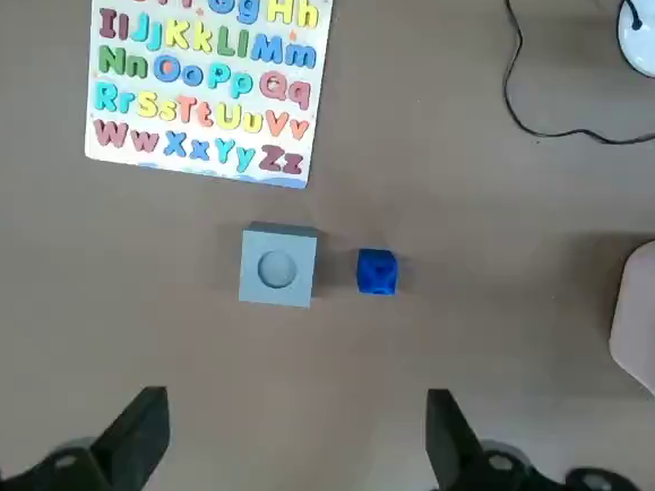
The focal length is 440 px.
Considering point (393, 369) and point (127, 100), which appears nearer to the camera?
point (127, 100)

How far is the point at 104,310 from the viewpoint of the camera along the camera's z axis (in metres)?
0.628

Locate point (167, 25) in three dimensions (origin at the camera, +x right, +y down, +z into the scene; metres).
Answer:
(-0.202, -0.279, 0.555)

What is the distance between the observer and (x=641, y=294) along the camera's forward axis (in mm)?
572

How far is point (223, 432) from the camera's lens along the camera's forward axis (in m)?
0.670

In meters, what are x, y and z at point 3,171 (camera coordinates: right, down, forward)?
(-0.439, -0.101, 0.587)

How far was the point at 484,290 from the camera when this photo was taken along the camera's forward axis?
63.4 cm

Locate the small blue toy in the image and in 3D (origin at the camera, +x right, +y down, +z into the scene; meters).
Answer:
[377, 273], at (0.062, 0.035, 0.547)

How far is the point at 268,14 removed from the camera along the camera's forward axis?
1.816 feet

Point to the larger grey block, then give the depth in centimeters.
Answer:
[278, 266], 55.0 centimeters

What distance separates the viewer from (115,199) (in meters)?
0.598

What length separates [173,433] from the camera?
66.9 centimetres

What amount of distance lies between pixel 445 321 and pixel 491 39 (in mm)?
388

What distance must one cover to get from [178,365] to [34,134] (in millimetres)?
375

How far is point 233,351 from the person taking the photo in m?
0.644

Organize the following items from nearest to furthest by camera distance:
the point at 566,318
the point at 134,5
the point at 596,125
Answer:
the point at 134,5, the point at 596,125, the point at 566,318

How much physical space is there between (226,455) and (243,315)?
0.772 ft

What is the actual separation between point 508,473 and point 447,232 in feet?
1.791

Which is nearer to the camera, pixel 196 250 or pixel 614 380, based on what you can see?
pixel 196 250
